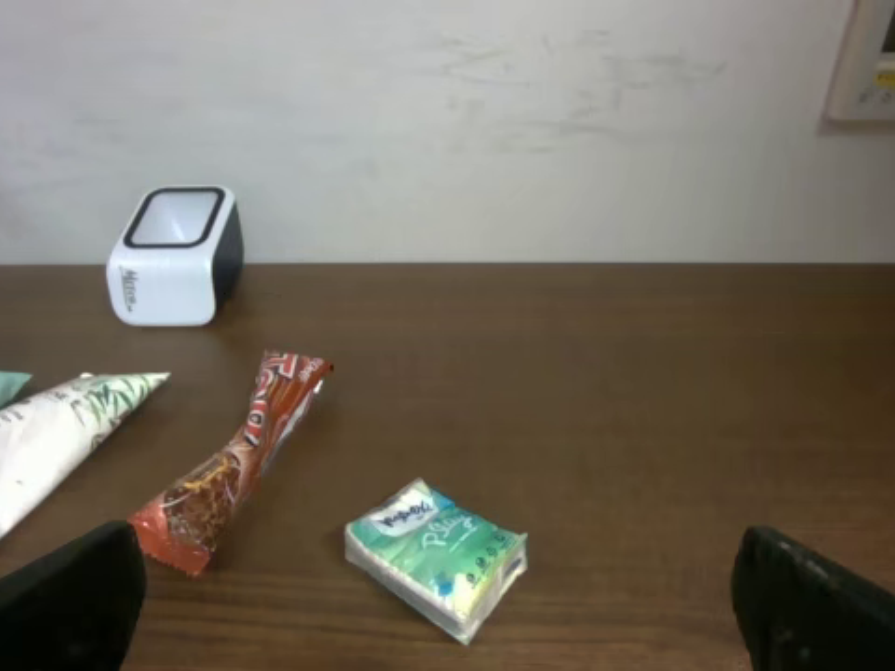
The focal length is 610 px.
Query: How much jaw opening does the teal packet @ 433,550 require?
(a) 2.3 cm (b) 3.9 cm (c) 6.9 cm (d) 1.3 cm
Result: (c)
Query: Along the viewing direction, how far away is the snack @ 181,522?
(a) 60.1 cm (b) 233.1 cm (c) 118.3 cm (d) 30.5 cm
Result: (d)
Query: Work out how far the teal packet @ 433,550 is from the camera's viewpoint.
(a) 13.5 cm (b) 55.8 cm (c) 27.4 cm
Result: (c)
